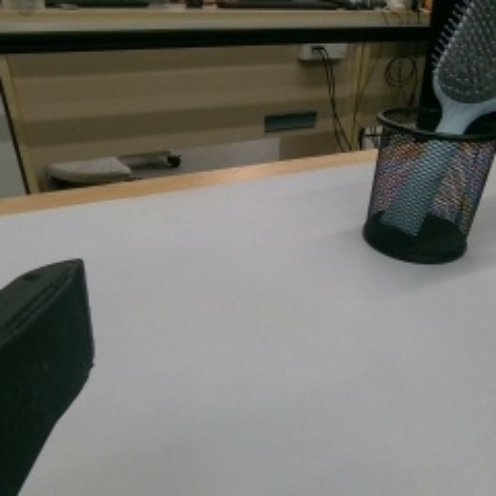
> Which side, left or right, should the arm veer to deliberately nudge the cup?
right
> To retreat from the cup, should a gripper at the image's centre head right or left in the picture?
left
